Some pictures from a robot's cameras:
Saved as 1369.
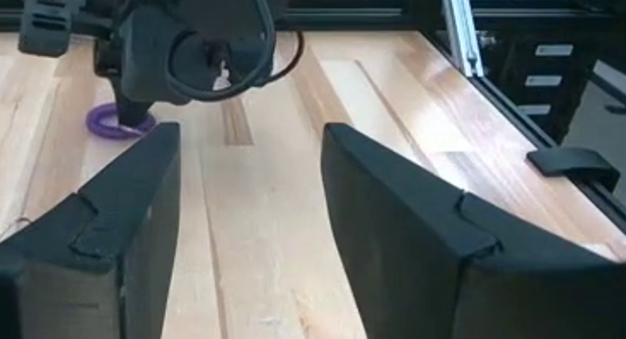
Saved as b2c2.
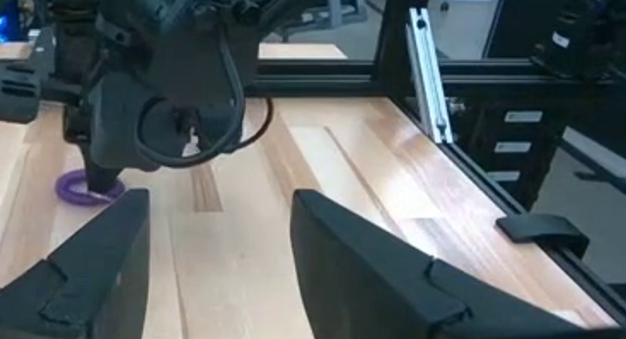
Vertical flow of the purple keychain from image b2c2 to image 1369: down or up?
Up.
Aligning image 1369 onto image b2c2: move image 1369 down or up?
Down.
